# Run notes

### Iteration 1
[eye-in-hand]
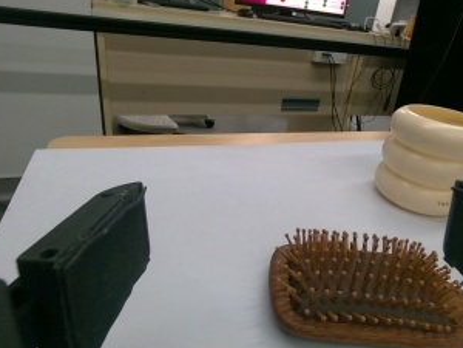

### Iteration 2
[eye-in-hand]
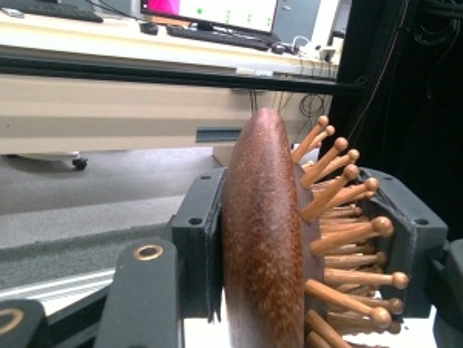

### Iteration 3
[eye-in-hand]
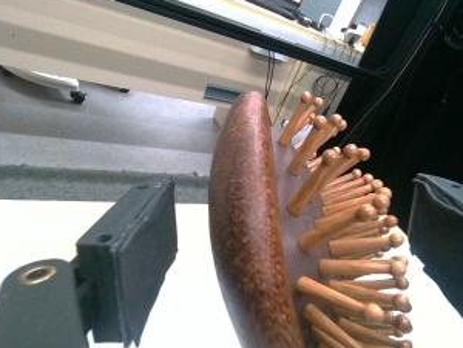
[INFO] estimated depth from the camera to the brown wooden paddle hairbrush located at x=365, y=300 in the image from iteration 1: 19.7 cm

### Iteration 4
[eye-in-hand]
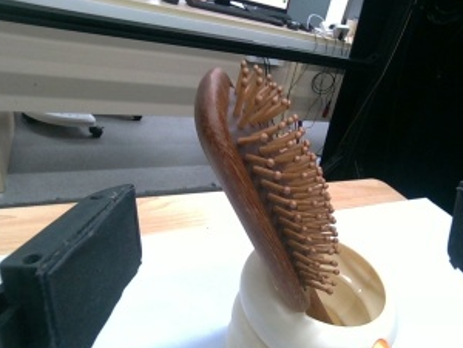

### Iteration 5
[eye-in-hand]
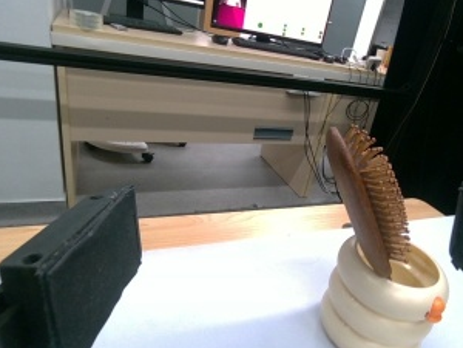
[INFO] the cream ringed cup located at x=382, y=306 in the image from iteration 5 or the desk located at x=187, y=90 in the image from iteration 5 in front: the cream ringed cup
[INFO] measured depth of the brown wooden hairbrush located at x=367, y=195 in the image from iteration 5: 23.5 cm
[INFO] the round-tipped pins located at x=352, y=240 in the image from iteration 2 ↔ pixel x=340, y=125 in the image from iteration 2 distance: 133.4 cm
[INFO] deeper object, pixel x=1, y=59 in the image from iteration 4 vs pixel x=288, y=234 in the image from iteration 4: pixel x=1, y=59 in the image from iteration 4
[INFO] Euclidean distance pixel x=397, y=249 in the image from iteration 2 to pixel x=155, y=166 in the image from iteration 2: 189.2 cm
